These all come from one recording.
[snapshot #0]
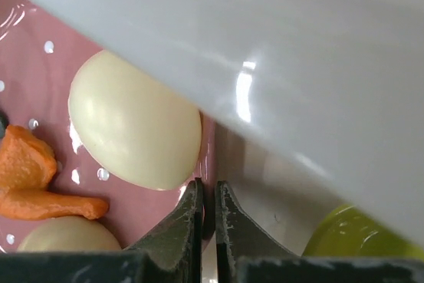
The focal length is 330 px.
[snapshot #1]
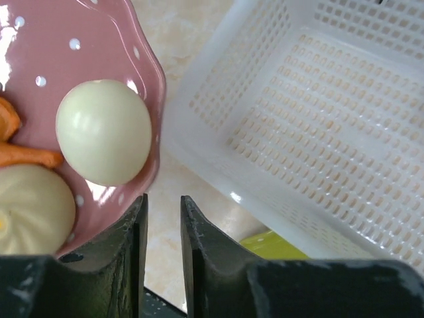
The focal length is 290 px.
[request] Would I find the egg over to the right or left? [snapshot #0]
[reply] left
